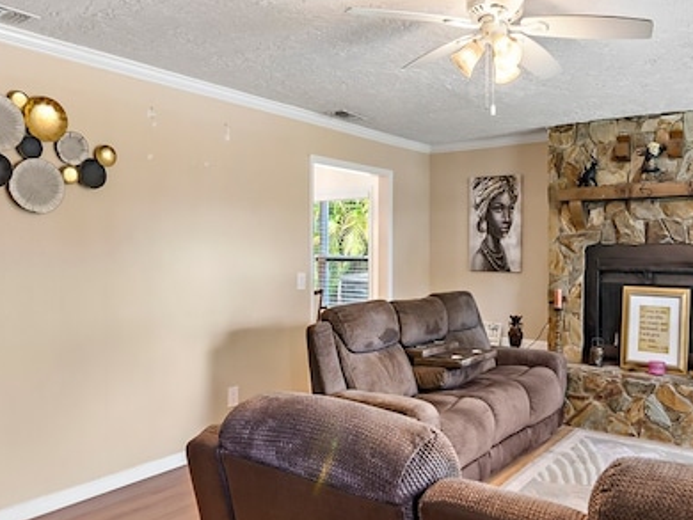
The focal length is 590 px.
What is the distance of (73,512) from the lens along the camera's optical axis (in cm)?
322

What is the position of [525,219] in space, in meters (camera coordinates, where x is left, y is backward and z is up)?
(-1.67, -5.25, 0.38)

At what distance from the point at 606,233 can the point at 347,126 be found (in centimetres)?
230

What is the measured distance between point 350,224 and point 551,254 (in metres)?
2.78

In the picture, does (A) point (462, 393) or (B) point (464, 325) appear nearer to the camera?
(A) point (462, 393)

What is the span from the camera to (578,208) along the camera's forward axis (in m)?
4.60

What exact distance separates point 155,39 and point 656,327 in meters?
3.88

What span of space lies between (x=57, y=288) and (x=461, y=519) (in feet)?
9.19

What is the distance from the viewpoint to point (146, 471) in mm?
3639

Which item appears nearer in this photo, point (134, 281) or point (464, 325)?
point (134, 281)

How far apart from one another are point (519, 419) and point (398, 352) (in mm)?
836

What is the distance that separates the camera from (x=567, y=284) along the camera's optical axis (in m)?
4.70

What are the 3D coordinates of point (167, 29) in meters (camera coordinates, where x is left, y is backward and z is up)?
(0.84, -2.91, 1.12)

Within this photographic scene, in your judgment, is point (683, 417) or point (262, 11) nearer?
point (262, 11)

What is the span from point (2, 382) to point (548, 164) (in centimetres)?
418

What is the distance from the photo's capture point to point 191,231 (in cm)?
383

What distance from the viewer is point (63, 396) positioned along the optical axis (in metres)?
3.28

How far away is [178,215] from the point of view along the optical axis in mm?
3767

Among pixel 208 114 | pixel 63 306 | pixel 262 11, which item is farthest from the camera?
pixel 208 114

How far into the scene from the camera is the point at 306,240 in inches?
181

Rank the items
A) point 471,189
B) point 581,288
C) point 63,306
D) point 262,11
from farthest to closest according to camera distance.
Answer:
1. point 471,189
2. point 581,288
3. point 63,306
4. point 262,11

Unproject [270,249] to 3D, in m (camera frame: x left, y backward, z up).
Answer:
(0.53, -4.35, 0.08)

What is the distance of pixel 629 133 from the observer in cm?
437
